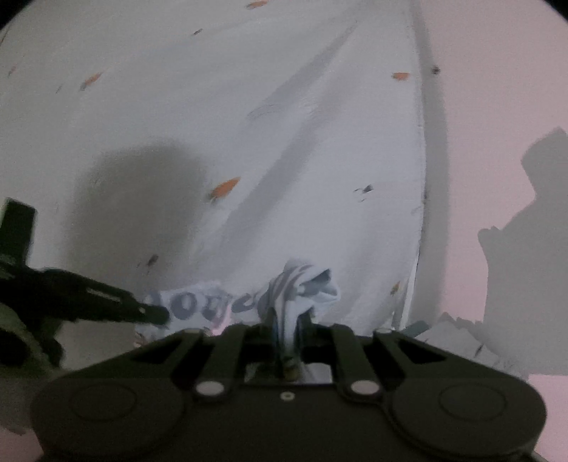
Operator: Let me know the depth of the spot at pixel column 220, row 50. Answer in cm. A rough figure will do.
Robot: The spot at pixel column 220, row 50 has a depth from the camera of 44 centimeters.
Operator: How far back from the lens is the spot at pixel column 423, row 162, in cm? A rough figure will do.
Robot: The distance between the lens and the spot at pixel column 423, row 162 is 61 centimeters.
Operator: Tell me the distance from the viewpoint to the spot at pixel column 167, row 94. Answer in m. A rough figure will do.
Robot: The spot at pixel column 167, row 94 sits 0.44 meters from the camera.
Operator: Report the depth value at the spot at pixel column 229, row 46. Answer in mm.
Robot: In camera coordinates, the spot at pixel column 229, row 46 has a depth of 443 millimeters.
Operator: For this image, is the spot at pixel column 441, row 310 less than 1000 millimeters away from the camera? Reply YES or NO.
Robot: YES
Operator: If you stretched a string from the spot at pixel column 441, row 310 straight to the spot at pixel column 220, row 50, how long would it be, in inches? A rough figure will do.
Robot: The distance of the spot at pixel column 441, row 310 from the spot at pixel column 220, row 50 is about 32 inches.
